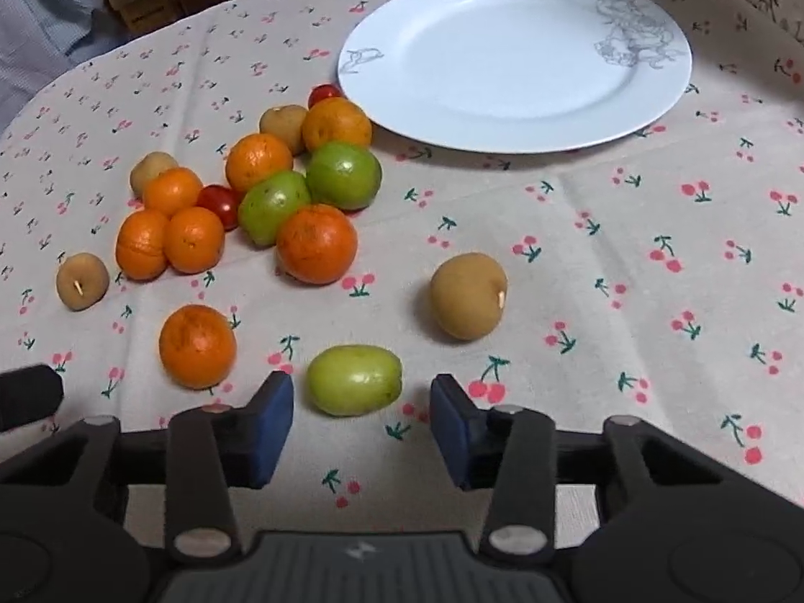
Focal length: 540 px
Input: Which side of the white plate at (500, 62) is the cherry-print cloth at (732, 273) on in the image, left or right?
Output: right
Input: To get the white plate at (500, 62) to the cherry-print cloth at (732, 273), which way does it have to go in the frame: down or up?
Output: down
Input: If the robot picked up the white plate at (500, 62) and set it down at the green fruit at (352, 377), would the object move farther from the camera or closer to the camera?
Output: closer
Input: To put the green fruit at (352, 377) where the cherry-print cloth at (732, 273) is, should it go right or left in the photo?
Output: right
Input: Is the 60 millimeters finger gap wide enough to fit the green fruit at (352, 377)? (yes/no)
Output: yes
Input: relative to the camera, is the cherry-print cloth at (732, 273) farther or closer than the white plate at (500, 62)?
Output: closer
